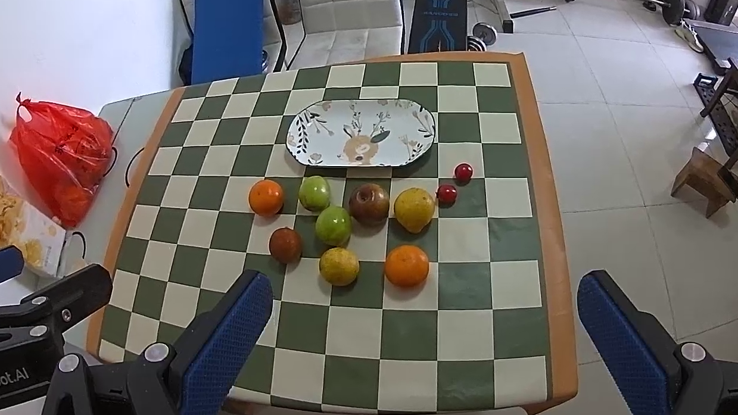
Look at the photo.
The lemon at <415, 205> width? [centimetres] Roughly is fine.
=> Approximately 7 centimetres.
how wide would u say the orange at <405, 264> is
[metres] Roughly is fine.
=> Close to 0.06 metres.
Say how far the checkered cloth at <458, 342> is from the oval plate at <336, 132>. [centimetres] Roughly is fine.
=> It comes to 43 centimetres.
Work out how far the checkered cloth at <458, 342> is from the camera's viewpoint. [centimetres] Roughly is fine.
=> It's about 48 centimetres away.
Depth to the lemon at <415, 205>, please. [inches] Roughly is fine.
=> The camera is 22 inches from the lemon at <415, 205>.
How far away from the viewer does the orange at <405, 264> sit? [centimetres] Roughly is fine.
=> Approximately 50 centimetres.
